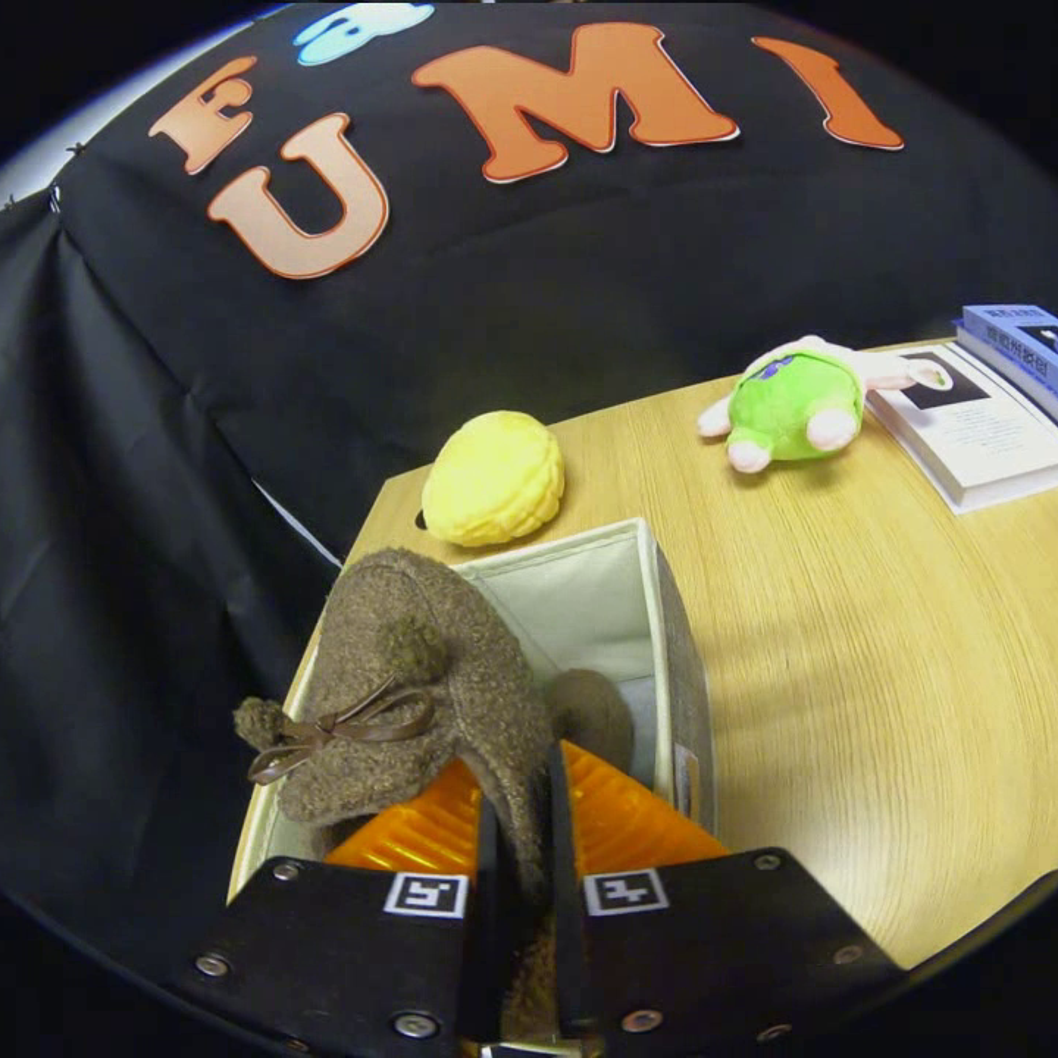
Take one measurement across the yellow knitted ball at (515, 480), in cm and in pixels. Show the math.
Physical span: about 14.5 cm
Endpoints: (426, 480), (566, 480)
Span in pixels = 566 - 426 = 140 px
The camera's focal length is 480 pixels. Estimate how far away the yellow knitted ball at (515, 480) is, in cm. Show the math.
Distance = focal length * physical span / span in pixels = 480 * 14.5 / 140 = 49.7 cm
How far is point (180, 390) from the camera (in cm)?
67.1
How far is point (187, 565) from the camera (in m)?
0.705
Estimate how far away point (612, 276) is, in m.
0.529
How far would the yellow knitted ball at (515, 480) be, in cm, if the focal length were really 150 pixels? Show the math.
Distance = focal length * physical span / span in pixels = 150 * 14.5 / 140 = 15.5 cm
